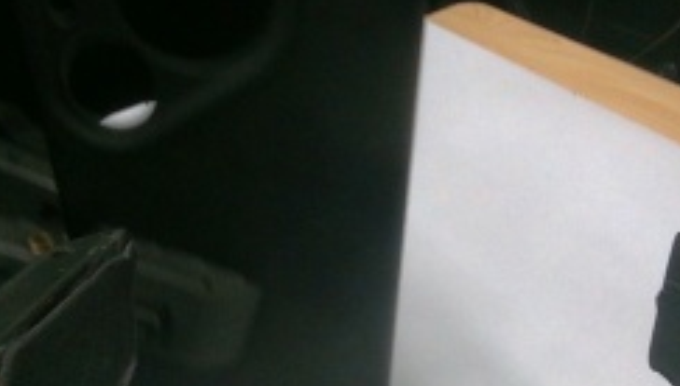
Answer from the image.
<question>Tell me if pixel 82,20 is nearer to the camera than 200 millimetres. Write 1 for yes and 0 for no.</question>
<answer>1</answer>
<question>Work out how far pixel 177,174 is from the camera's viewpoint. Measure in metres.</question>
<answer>0.132 metres.</answer>
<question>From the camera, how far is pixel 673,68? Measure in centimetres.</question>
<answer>153.3 centimetres.</answer>
